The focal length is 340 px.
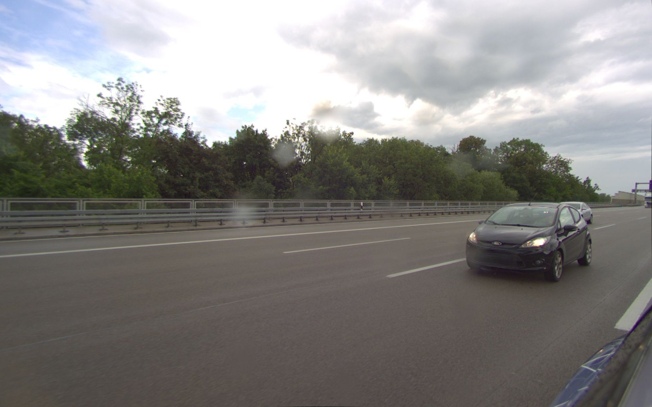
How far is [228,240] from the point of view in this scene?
11808mm

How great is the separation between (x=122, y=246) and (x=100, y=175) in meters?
15.2

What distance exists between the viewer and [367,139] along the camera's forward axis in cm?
4446

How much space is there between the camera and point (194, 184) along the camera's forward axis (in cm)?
2301

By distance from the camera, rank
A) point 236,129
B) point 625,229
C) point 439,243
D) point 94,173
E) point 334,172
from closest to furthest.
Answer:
1. point 439,243
2. point 625,229
3. point 94,173
4. point 334,172
5. point 236,129

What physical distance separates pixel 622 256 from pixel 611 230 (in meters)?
10.3

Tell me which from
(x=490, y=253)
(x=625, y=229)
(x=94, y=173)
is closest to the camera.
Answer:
(x=490, y=253)

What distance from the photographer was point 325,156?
33137mm

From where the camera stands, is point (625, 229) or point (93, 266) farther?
point (625, 229)

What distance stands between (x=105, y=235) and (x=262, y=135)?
3939 centimetres

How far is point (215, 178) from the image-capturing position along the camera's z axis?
25.6 meters

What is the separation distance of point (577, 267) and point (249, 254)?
7726mm

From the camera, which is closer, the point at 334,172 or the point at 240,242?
the point at 240,242

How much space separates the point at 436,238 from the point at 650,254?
5.84 metres

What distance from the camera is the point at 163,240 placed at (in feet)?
38.2

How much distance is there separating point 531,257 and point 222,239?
960 centimetres

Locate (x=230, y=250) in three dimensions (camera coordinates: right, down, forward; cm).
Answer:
(-262, 139, 963)

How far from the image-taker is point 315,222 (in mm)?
21142

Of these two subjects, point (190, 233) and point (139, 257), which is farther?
point (190, 233)

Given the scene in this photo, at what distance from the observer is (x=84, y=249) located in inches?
372

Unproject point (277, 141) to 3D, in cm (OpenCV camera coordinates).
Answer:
(-514, -659, 3945)

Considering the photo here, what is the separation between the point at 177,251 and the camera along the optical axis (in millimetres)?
9351

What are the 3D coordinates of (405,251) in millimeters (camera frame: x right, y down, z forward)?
(2372, 1412, 9540)
